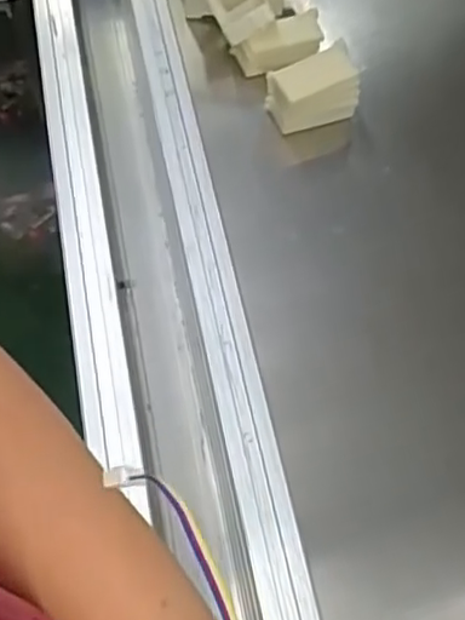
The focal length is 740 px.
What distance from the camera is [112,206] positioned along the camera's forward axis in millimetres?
728

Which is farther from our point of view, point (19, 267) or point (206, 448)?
point (19, 267)

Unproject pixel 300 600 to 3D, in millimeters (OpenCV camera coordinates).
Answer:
(33, 142, 360)

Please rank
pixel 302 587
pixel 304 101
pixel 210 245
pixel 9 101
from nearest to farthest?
1. pixel 302 587
2. pixel 210 245
3. pixel 304 101
4. pixel 9 101

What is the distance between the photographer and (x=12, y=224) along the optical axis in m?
1.531

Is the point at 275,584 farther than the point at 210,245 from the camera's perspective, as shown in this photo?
No

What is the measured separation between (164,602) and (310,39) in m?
0.553

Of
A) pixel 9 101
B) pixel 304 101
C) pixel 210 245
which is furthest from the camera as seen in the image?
pixel 9 101

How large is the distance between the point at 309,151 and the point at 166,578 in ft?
1.638

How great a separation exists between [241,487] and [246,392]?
5.3 centimetres

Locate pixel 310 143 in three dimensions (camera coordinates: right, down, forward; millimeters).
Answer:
(75, -160, 705)

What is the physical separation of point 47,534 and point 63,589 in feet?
0.074

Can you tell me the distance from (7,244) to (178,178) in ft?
3.778

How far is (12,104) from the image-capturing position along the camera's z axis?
1768mm

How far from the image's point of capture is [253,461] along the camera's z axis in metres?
0.405

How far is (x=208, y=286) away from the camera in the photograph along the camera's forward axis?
455mm

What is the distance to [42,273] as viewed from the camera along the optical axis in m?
1.607

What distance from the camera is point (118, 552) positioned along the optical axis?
0.978ft

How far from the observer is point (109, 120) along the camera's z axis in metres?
0.711

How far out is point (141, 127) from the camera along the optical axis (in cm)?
66.9

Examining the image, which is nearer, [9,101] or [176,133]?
[176,133]

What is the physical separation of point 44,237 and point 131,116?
928 millimetres

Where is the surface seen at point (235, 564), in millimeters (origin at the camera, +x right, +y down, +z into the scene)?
(2, 171, 494)
